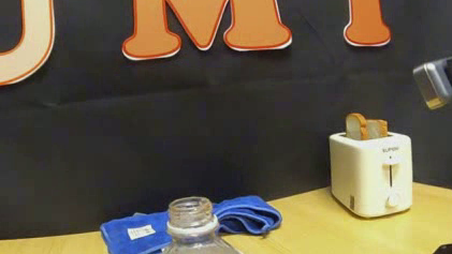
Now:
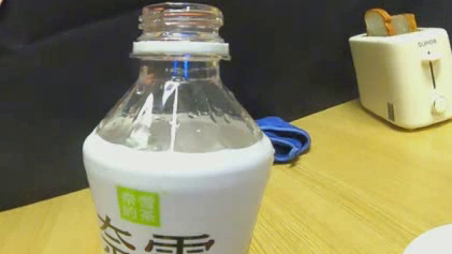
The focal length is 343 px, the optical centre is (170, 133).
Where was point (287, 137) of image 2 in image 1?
[262, 215]
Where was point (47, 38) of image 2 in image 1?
[79, 102]
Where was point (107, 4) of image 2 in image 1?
[134, 83]
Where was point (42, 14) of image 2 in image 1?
[78, 80]
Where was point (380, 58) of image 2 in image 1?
[350, 158]
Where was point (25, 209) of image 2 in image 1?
[27, 241]
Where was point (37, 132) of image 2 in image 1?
[53, 179]
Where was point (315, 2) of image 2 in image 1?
[307, 100]
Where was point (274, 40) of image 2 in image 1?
[266, 129]
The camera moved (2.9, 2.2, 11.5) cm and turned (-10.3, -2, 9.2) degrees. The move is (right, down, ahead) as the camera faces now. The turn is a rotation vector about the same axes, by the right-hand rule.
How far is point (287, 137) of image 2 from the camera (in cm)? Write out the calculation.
Match in image 1: (262, 215)
Lens distortion: too large to triangulate
Depth by eye ≈ 49.5 cm
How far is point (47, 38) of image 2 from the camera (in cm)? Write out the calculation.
Match in image 1: (79, 102)
Lens distortion: too large to triangulate
Depth by eye ≈ 52.6 cm
